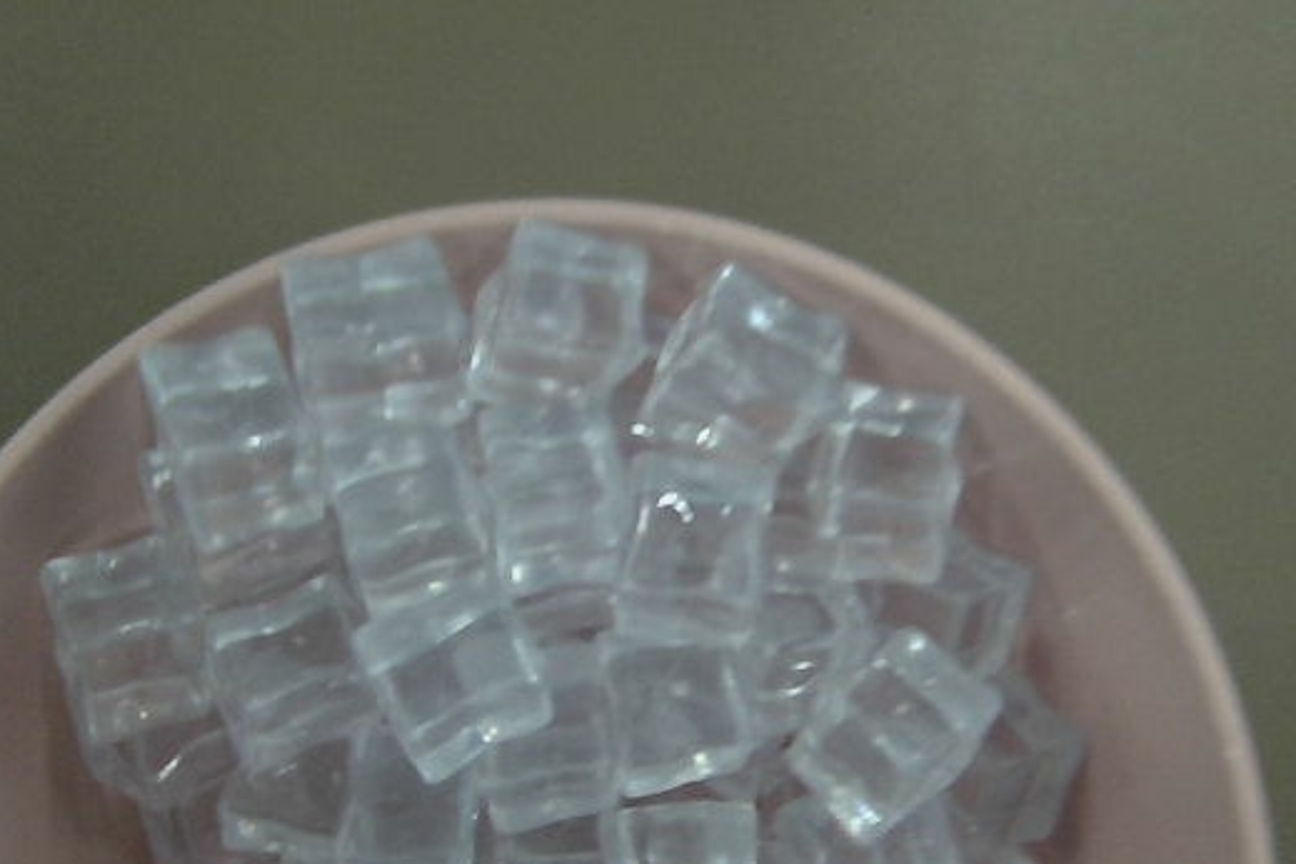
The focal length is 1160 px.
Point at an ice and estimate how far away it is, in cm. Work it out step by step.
Pixel: (558, 315)
Edge pixels: (555, 398), (561, 228)
Size in pixels = √((561 - 555)² + (398 - 228)²) = 170 px
Real size ≈ 2.5 cm
Depth = focal length · real size / size in pixels = 1160 · 2.5 / 170 = 17.1 cm
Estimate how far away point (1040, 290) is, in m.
0.277
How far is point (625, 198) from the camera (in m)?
0.282
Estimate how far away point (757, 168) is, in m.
0.283
